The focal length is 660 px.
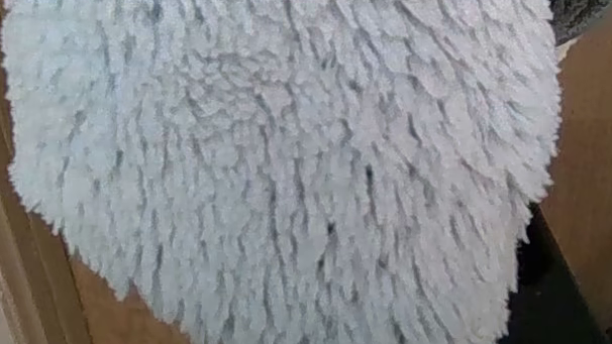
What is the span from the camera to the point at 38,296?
1.734ft

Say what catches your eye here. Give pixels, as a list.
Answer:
- cloth [277, 128]

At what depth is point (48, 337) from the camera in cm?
54.9

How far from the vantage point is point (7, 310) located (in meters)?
0.511

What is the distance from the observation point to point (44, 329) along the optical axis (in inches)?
21.30

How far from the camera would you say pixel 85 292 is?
0.587m

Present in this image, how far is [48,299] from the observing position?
545 millimetres
